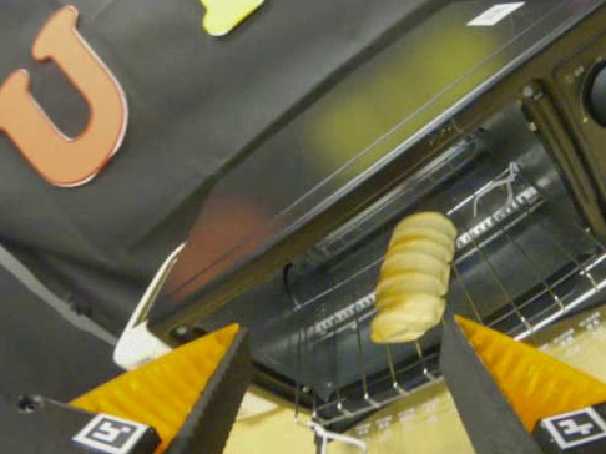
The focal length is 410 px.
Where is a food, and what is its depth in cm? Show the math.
Position in the image: (414, 278)
Endpoints: (379, 273), (449, 285)
Span in the image = sqrt((449 - 379)^2 + (285 - 273)^2) = 71 px
Real span: about 4.4 cm
Distance = focal length * real span / span in the image = 410 * 4.4 / 71 = 25.4 cm
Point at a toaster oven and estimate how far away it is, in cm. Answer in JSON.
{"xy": [435, 129], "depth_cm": 16.9}
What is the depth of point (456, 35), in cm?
25.1
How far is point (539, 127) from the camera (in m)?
0.181
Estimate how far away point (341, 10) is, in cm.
57.4
